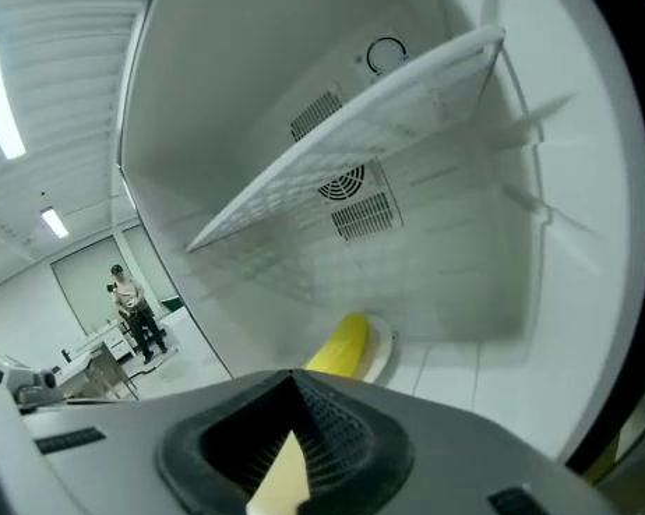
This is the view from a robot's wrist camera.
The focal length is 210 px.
When the point at (325,297) and the point at (270,141) are compared by distance to the camera, the closer is the point at (270,141).
When the point at (454,390) and the point at (351,193) are compared by distance to the camera, the closer is the point at (454,390).
When the point at (129,140) and the point at (238,126) are compared by distance to the camera, the closer is the point at (129,140).
The actual distance between the point at (377,362) and the point at (270,141) is close to 37 centimeters.
The depth of the point at (377,362) is 26 centimeters.
